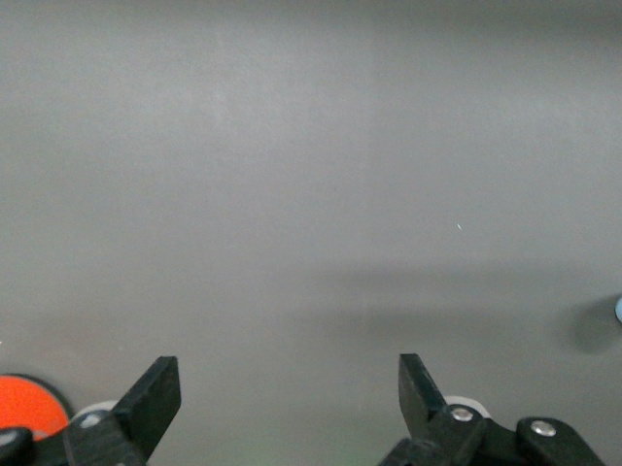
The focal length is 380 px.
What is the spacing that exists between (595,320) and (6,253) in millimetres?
898

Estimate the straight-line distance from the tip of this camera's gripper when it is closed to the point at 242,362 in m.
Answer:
0.453

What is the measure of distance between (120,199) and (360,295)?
378 millimetres

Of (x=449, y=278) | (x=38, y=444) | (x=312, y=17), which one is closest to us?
(x=38, y=444)

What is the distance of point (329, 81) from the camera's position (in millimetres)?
517

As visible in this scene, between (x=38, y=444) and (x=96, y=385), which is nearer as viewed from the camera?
(x=38, y=444)

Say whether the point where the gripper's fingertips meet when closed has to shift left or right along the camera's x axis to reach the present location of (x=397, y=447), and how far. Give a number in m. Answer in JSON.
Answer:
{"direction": "right", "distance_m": 0.030}

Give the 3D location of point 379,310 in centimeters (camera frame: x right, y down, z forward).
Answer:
(9.9, 11.1, 57.2)

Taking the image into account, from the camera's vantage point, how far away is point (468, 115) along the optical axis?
52.5 centimetres

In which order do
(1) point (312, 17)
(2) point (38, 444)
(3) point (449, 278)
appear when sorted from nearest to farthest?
(2) point (38, 444) < (1) point (312, 17) < (3) point (449, 278)

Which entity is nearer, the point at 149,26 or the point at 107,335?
the point at 149,26

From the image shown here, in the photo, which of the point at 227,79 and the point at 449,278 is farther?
the point at 449,278

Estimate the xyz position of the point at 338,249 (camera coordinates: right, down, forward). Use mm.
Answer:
(36, 17, 556)

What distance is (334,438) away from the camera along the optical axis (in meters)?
0.608

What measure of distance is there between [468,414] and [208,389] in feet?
1.859

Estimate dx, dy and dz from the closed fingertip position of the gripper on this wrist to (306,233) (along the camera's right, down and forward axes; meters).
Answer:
(-0.001, -0.068, 0.387)

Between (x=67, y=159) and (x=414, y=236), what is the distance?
0.511 metres

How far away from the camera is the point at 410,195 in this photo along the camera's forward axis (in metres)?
0.543

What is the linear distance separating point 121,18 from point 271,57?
0.207 metres

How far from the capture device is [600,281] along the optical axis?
56.6 cm

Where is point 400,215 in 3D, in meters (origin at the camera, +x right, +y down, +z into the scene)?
(0.126, -0.032, 0.548)

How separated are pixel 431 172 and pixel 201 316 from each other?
40.3cm

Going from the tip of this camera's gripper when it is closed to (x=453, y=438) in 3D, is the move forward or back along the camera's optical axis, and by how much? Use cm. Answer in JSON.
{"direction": "back", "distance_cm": 6.8}

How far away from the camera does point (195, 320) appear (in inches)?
22.58

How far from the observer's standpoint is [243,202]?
544 mm

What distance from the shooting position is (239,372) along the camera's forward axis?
23.15 inches

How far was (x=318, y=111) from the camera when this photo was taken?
20.60 inches
